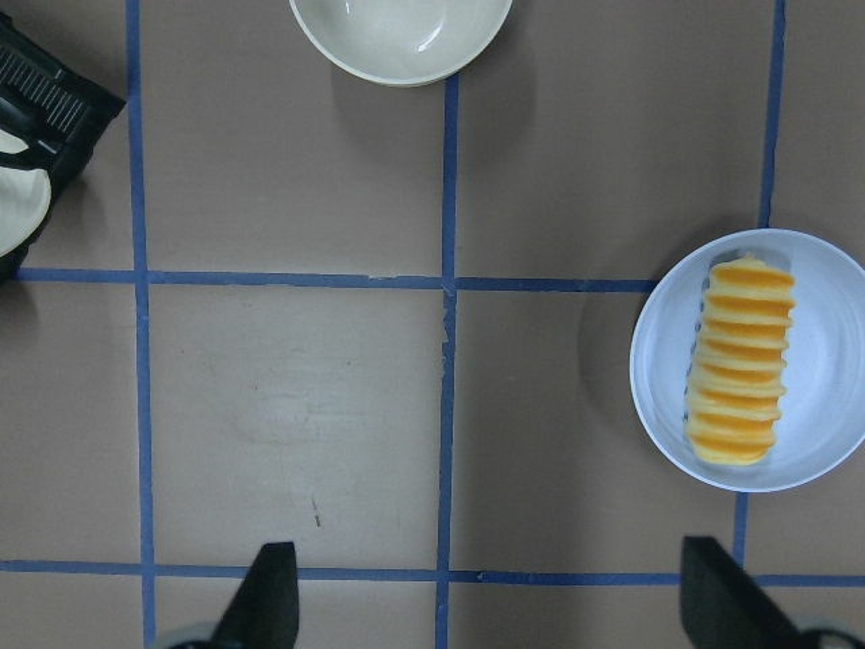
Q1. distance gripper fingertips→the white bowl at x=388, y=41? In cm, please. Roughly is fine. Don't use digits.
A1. forty centimetres

